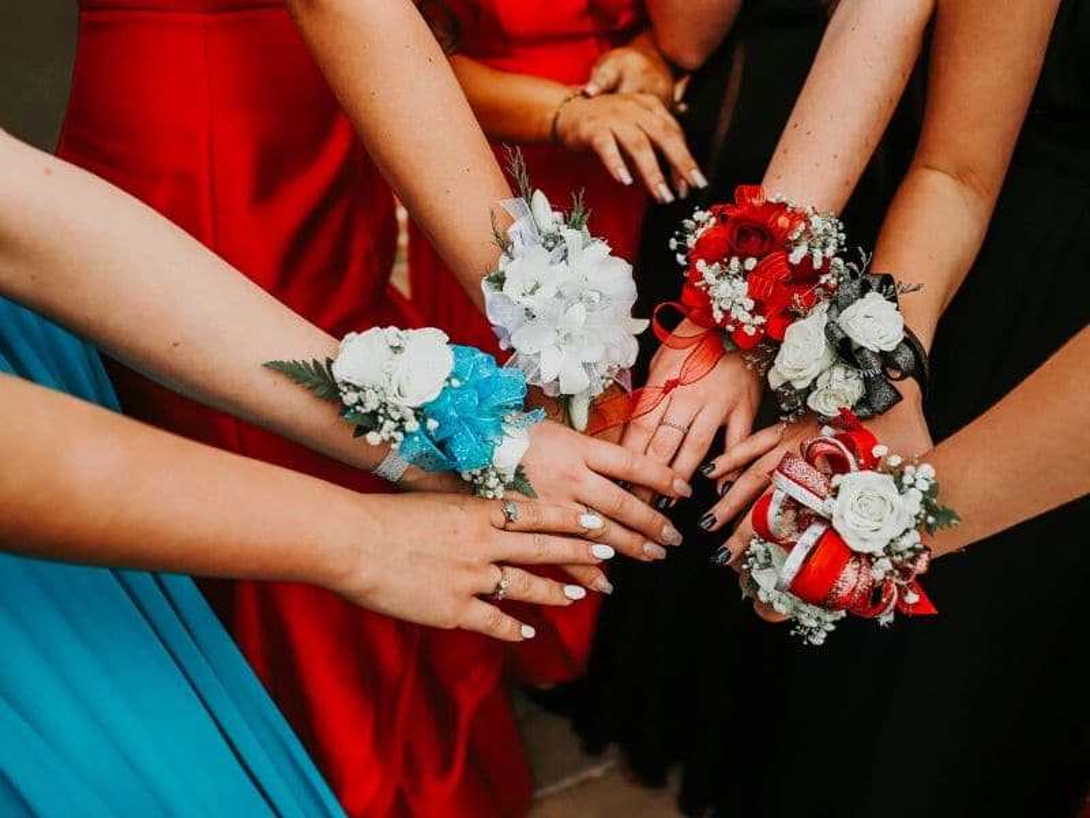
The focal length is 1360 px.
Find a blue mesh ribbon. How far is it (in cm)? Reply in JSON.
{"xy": [468, 415], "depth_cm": 84.0}
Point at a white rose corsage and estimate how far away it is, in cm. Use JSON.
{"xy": [562, 303], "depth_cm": 86.9}
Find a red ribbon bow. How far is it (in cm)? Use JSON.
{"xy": [816, 536], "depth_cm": 81.7}
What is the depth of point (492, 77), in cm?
111.2
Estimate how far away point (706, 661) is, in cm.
118.3
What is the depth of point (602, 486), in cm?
91.9
